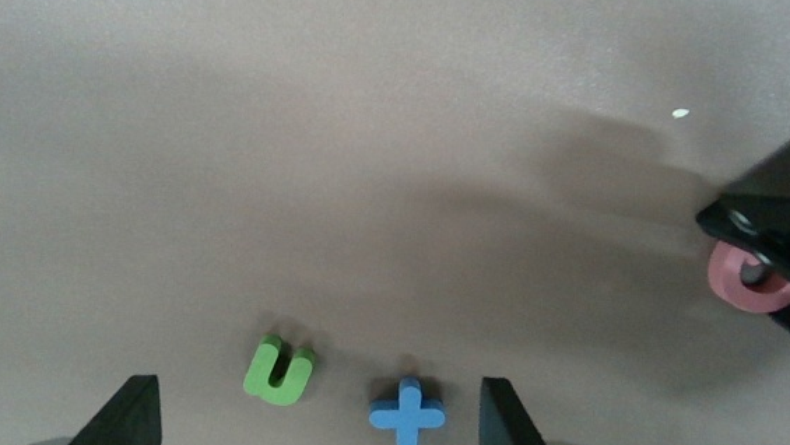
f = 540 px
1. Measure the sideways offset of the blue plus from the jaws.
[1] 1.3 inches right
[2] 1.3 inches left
1
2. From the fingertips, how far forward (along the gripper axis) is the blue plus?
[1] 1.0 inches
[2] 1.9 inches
2
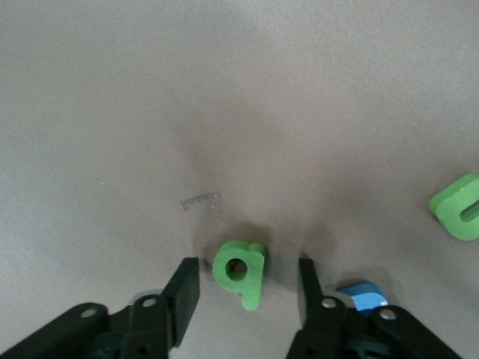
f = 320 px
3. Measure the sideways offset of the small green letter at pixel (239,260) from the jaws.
0.1 inches left
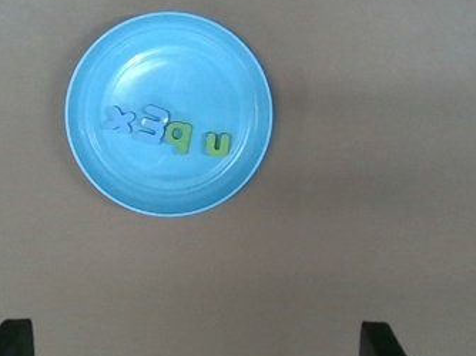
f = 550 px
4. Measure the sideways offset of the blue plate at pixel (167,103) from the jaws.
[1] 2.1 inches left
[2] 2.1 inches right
1
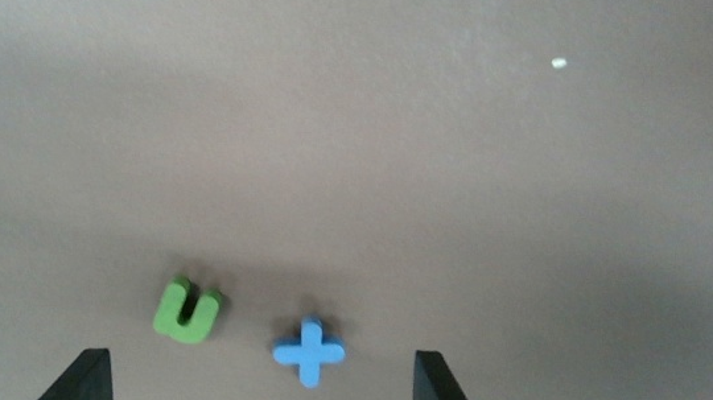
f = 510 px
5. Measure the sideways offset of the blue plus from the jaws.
0.7 inches right
